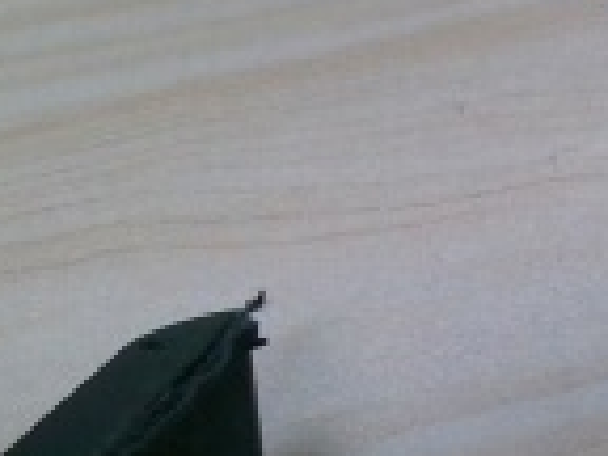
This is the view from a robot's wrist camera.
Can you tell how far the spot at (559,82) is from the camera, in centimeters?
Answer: 12.7 cm
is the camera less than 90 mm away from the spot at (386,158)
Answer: nope
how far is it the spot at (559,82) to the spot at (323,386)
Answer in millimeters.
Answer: 54 mm
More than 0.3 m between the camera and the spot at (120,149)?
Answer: nope
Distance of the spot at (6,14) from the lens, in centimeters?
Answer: 15.4 cm
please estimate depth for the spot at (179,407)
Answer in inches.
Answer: 3.0 in
